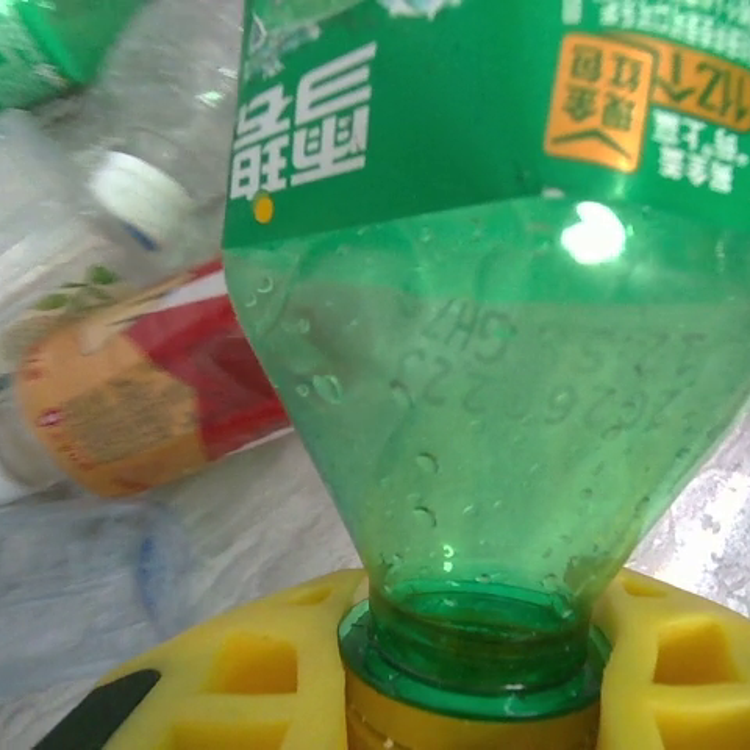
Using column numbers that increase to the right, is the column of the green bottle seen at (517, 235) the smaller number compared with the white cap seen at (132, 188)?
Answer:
no
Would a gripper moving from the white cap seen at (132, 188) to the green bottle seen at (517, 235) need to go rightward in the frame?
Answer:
yes
